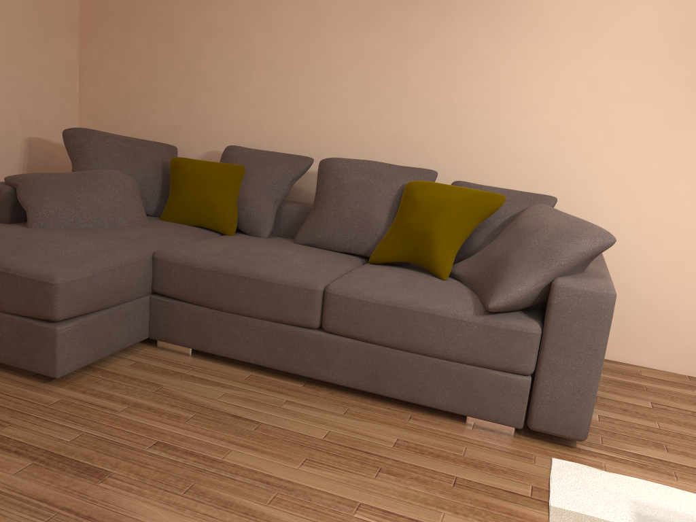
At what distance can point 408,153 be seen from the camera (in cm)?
414

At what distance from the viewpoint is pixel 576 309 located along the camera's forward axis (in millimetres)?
2548

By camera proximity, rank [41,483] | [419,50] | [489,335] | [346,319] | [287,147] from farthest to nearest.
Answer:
[287,147] → [419,50] → [346,319] → [489,335] → [41,483]

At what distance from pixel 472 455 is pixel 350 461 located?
54 cm

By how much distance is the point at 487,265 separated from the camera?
2922 mm

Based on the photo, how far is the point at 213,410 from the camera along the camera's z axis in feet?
8.88

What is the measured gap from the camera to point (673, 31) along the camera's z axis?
138 inches

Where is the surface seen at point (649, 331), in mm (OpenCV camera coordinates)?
(1908, 445, 3815)

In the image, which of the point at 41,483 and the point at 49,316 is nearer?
the point at 41,483

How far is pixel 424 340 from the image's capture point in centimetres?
279

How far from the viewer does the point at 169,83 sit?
4.67 meters

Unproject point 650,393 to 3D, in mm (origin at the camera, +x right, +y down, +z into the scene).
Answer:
(1727, 754, 3437)

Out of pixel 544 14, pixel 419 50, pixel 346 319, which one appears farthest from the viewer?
pixel 419 50

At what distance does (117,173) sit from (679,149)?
3417 millimetres

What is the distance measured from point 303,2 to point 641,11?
2.16 metres

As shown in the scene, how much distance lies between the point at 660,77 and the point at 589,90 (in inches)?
15.5

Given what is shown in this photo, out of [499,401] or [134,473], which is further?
[499,401]

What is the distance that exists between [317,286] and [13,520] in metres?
1.54

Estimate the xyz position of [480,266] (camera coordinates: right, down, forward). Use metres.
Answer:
(0.66, 0.03, 2.98)

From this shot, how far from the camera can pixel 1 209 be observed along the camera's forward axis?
3.54 metres

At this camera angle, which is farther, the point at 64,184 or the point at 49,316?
the point at 64,184

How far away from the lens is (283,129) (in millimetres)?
4418

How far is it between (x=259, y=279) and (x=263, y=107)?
188 cm
